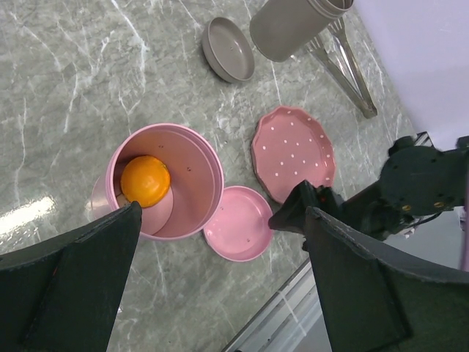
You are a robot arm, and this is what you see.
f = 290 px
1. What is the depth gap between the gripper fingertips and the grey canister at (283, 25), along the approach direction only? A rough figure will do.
around 43 cm
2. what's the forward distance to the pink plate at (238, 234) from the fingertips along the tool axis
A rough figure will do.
around 13 cm
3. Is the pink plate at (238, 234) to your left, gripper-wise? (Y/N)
N
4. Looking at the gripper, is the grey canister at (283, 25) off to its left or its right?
right
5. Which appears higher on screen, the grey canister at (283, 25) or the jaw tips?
the grey canister at (283, 25)
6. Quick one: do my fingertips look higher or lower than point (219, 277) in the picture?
higher
